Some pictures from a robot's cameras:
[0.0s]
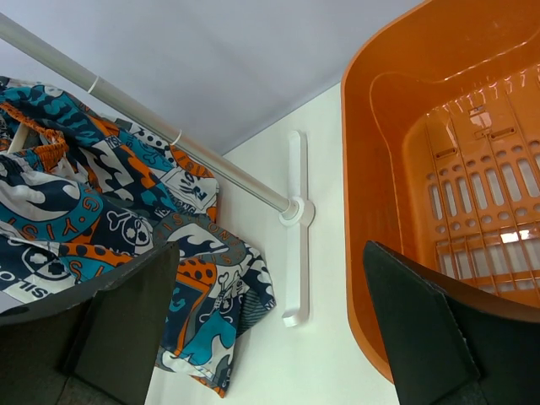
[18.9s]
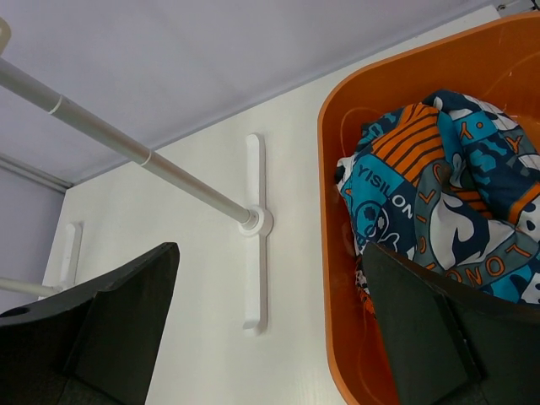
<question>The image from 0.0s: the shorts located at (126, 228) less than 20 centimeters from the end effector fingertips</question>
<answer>no</answer>
